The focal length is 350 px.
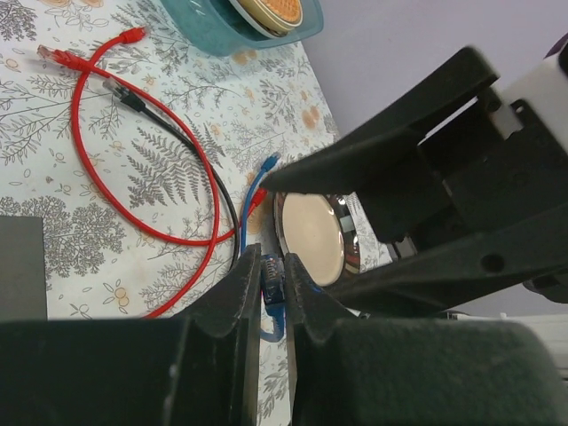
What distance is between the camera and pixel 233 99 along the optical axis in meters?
0.495

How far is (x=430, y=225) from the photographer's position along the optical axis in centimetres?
19.2

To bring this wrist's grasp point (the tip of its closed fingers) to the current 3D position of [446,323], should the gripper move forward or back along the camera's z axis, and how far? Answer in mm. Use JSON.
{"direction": "back", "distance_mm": 115}

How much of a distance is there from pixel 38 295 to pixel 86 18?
0.923 feet

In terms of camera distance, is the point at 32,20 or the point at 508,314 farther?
the point at 508,314

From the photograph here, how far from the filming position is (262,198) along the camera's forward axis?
0.461m

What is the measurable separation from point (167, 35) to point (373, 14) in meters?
0.448

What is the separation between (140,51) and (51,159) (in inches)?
7.01

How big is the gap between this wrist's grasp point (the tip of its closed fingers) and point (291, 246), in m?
0.341

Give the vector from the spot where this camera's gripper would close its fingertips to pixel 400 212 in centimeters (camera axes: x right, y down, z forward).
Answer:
(7.2, -2.0, 4.9)

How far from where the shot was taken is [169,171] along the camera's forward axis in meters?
0.375

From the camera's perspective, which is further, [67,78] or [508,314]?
[508,314]

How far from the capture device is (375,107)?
0.731 m

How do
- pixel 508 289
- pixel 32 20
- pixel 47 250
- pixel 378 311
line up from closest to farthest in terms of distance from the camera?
pixel 378 311, pixel 47 250, pixel 32 20, pixel 508 289

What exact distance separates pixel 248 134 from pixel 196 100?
9.0cm

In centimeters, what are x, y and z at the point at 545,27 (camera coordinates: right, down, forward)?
(43.5, -30.5, 55.9)

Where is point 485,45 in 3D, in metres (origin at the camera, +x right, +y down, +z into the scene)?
(0.367, -0.300, 0.604)

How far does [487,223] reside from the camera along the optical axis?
0.533 feet

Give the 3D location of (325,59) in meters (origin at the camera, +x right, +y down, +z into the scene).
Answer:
(0.105, -0.342, 0.754)

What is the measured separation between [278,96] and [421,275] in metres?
0.508

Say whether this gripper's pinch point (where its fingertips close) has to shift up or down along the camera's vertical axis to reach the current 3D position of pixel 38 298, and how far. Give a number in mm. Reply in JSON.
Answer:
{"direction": "down", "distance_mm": 37}

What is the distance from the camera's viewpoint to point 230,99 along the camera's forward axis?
0.489 m

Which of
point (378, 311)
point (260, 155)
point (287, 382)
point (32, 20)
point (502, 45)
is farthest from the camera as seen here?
point (502, 45)

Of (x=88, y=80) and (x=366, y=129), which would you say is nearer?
(x=366, y=129)

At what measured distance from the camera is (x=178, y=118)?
406 mm

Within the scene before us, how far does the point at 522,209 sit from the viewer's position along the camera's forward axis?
153mm

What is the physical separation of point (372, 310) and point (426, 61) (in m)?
0.644
